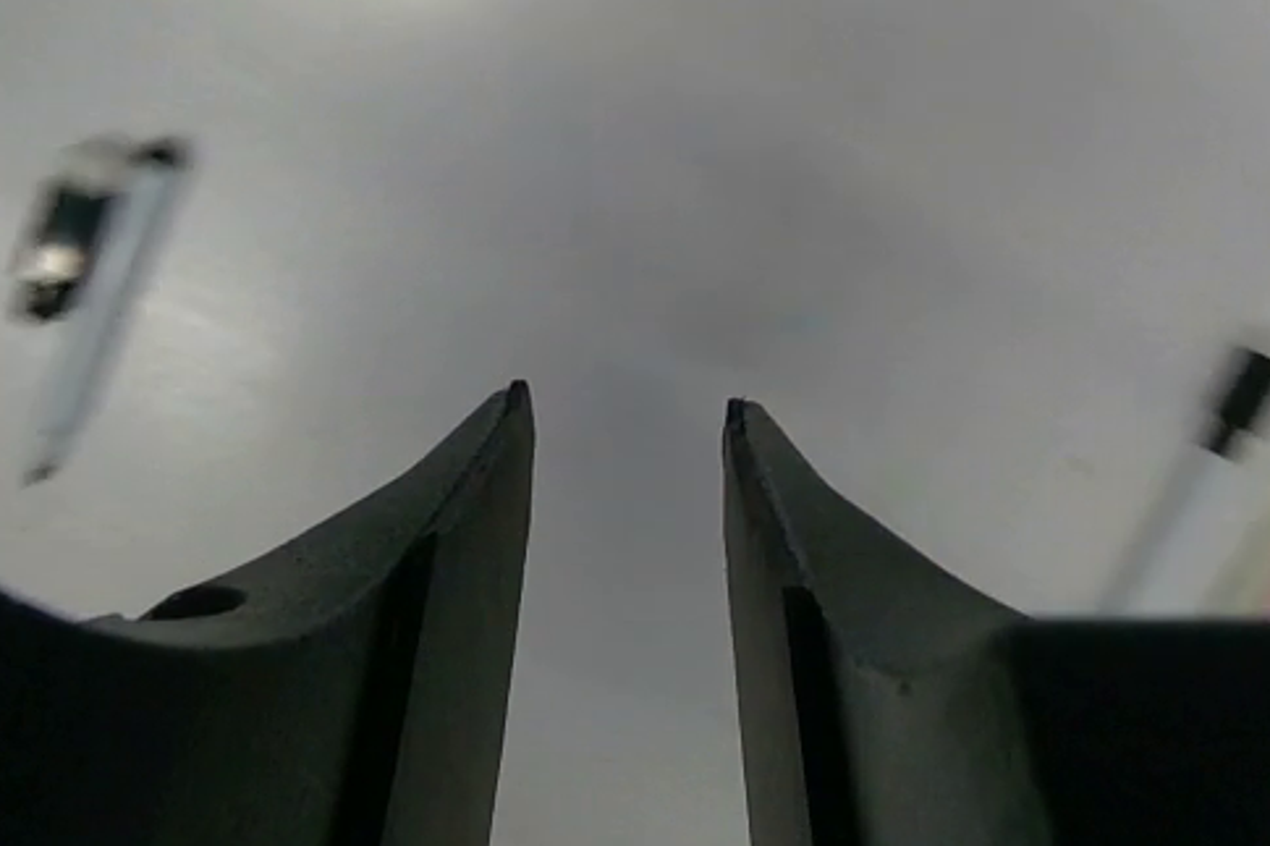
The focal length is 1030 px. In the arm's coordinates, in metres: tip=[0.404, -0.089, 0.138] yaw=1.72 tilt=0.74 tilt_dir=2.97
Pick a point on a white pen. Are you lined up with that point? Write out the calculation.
White pen: at (90, 328)
Going straight down, the gripper lands at: (521, 281)
Error right in the image: about -0.103 m
Error up in the image: about -0.008 m
Image right, in the arm's axes = (cos(yaw), sin(yaw)) = (cos(1.72), sin(1.72)) = (-0.149, 0.989)
Image up, in the arm's axes = (-sin(yaw), cos(yaw)) = (-0.989, -0.149)
Move = error right * image right + error up * image up = -0.103 * (-0.149, 0.989) + (-0.008) * (-0.989, -0.149) = (0.023, -0.101) m
Target = tip + move = (0.404, -0.089) + (0.023, -0.101) = (0.427, -0.190) m
Length of the move = sqrt(0.023^2 + (-0.101)^2) = 0.104 m
Lined up (within 0.02 m)? 0.104 >= 0.02, so no
